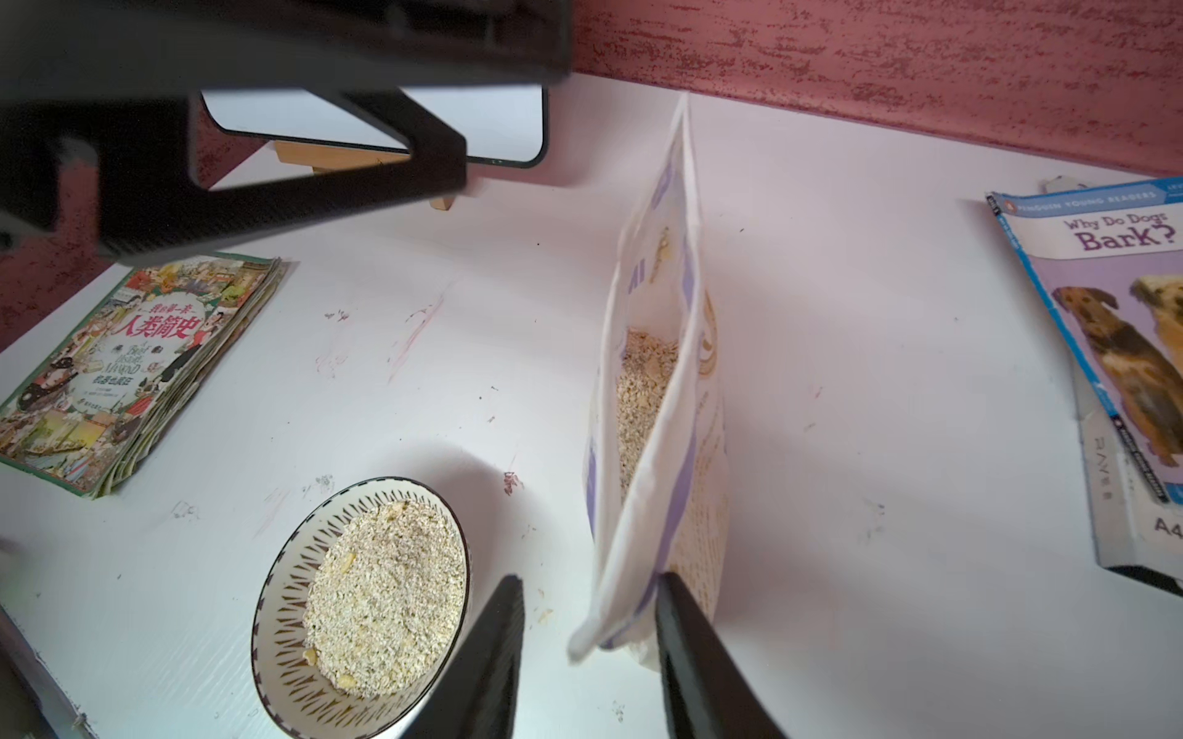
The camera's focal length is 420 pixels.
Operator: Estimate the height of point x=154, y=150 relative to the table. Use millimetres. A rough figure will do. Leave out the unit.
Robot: 243
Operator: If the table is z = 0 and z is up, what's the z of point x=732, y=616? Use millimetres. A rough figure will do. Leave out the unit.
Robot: 0
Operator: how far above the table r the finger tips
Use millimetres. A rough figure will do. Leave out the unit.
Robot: 178
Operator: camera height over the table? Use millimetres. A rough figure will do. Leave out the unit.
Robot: 285
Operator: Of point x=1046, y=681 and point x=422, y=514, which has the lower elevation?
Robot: point x=1046, y=681
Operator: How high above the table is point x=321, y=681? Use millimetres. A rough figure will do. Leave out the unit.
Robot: 35
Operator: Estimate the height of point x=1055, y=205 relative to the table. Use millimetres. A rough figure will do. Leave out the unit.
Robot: 28
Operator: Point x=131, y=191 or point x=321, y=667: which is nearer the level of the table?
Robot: point x=321, y=667
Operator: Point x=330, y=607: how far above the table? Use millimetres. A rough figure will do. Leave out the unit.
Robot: 45
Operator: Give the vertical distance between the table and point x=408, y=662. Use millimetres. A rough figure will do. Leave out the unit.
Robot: 36
